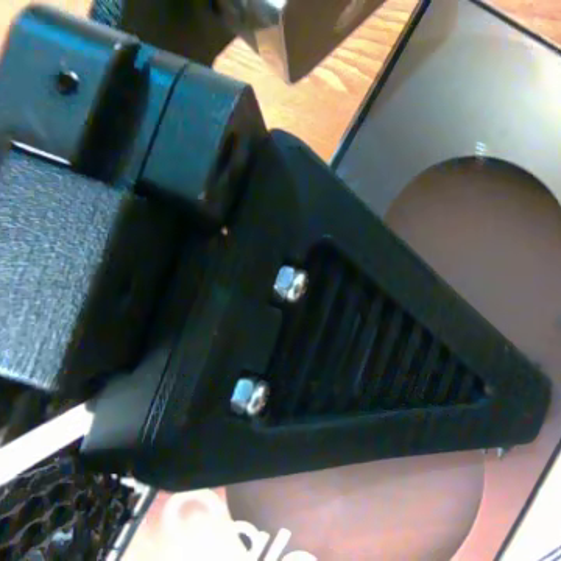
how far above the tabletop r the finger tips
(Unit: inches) around 7.8 in
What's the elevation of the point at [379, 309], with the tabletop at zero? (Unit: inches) around 7.7 in
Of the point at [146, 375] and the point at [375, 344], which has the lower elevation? the point at [375, 344]
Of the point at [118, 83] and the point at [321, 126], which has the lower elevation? the point at [321, 126]
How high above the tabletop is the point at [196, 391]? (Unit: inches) around 8.9 in
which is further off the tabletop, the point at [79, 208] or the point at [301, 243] the point at [79, 208]
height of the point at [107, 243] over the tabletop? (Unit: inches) around 9.7 in
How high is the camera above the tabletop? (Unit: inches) around 10.6 in
